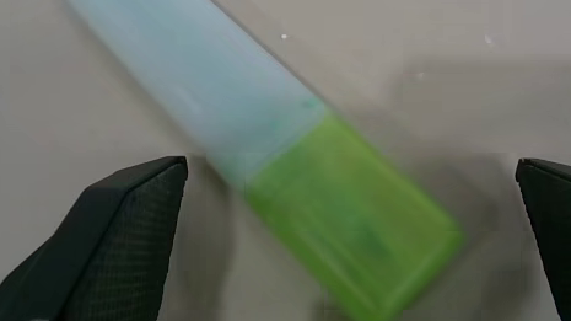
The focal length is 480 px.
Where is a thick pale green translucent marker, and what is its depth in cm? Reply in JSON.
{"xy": [369, 234], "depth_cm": 9.4}
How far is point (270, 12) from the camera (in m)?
0.126
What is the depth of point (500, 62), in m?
0.121
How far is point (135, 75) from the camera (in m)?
0.116
